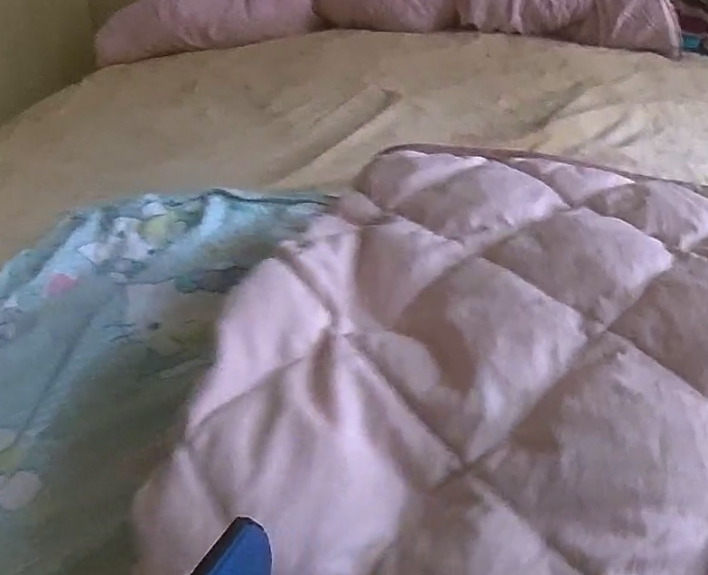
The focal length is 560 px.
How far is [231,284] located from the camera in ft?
1.256

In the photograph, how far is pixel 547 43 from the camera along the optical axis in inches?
40.21

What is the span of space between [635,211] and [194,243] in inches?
13.11

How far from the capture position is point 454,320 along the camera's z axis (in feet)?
0.660

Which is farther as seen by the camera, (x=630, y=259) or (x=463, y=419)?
(x=630, y=259)

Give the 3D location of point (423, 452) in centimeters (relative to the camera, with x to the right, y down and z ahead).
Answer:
(2.0, 5.1, 16.5)

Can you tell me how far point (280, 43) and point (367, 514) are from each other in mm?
1164

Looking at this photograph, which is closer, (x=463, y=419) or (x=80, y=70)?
(x=463, y=419)

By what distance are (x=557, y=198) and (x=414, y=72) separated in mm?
651

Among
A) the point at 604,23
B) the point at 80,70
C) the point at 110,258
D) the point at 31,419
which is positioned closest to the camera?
the point at 31,419

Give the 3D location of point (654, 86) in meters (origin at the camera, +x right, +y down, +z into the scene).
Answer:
(0.477, -0.361, 0.798)

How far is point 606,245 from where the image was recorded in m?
0.217

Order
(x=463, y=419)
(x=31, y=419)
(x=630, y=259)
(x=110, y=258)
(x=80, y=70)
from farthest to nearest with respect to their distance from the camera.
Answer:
1. (x=80, y=70)
2. (x=110, y=258)
3. (x=31, y=419)
4. (x=630, y=259)
5. (x=463, y=419)

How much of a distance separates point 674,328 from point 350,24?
1183mm

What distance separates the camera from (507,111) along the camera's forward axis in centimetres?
66.4

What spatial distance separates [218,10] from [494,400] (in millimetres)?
1233

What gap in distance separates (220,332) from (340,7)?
1154mm

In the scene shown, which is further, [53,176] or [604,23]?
[604,23]

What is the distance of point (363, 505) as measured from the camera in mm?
156

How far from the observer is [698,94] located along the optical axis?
782mm

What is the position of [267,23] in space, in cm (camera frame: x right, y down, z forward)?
(-22.3, -59.5, 115.9)

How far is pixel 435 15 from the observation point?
110.4 centimetres

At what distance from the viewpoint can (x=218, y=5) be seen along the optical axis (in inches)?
44.76
